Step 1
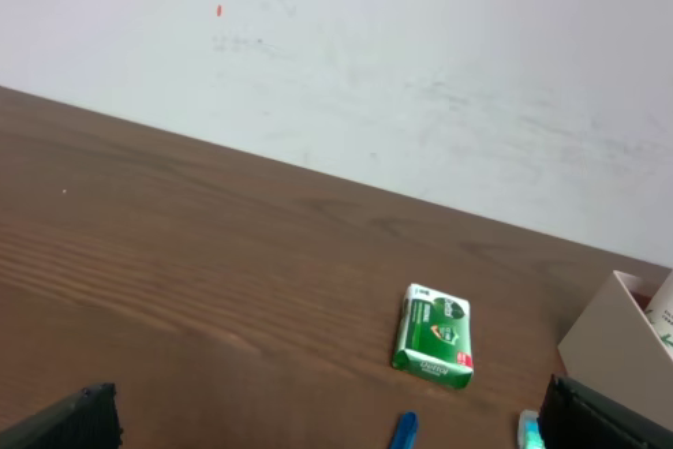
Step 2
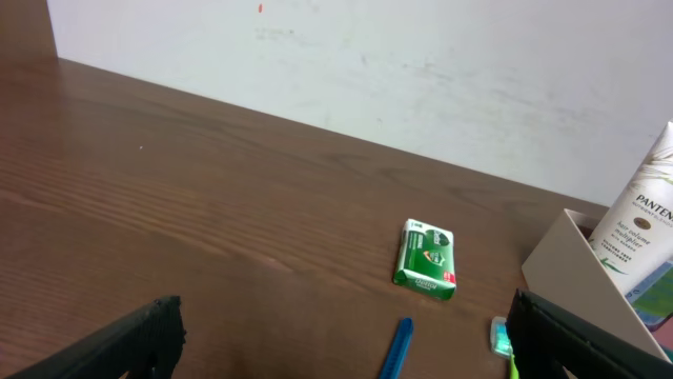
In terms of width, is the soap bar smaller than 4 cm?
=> No.
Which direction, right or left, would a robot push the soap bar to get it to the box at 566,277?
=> right
